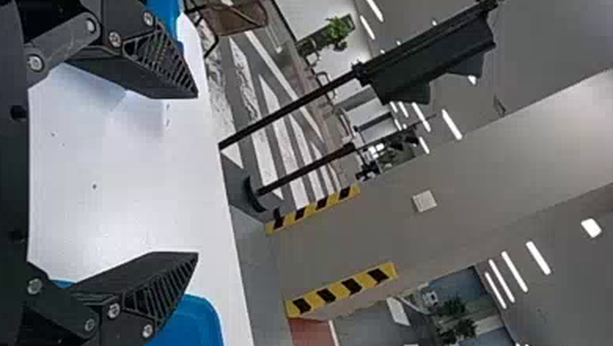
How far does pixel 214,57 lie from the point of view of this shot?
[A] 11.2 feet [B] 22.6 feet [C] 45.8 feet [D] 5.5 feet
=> [A]
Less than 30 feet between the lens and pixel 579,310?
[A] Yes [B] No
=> [A]
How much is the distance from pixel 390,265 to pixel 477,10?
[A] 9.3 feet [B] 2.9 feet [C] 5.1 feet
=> [C]
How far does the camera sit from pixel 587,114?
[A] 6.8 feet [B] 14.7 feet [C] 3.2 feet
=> [A]
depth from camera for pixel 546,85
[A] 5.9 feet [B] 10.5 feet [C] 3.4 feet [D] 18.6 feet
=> [B]
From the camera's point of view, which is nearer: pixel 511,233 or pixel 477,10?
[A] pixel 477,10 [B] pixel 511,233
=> [A]
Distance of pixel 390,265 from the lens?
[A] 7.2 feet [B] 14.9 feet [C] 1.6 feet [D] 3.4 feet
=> [A]
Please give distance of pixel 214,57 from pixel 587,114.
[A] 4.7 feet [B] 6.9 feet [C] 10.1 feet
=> [C]
